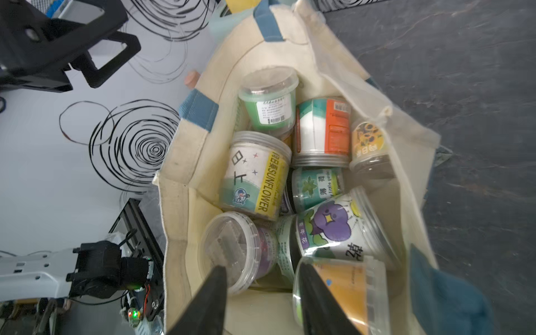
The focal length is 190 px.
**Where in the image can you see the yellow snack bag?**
This image doesn't seem to have a yellow snack bag in it.

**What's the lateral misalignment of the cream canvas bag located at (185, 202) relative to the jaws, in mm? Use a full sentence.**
The left/right gap between the gripper fingers and the cream canvas bag located at (185, 202) measures 76 millimetres left.

